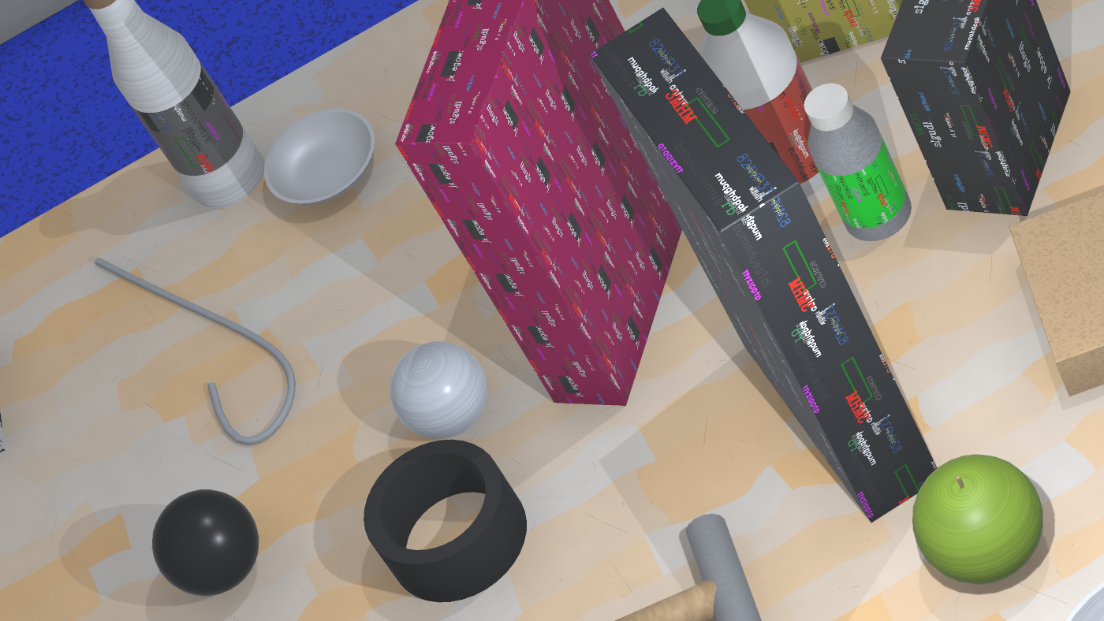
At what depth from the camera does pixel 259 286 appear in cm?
256.7

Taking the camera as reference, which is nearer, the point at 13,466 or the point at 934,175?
the point at 934,175

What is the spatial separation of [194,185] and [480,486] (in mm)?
390

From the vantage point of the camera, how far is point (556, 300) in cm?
229.0

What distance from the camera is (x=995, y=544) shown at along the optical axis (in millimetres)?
2140

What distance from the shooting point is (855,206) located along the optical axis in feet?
7.738

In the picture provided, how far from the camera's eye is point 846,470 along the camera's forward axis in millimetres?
2204

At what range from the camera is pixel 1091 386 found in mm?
2249

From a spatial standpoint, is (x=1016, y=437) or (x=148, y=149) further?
(x=148, y=149)

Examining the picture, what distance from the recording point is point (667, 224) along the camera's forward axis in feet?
7.975

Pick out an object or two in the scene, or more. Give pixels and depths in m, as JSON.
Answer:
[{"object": "box", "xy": [979, 97], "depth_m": 2.259}]

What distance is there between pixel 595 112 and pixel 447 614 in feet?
1.138

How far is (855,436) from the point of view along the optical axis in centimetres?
218.7

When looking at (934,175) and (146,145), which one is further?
(146,145)

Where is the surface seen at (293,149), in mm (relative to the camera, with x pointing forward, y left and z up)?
(2625, 193, 121)

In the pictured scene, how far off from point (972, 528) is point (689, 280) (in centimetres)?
36.3

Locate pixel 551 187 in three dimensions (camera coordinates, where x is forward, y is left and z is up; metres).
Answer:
(2.266, 0.000, 0.079)

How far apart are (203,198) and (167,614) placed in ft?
1.187
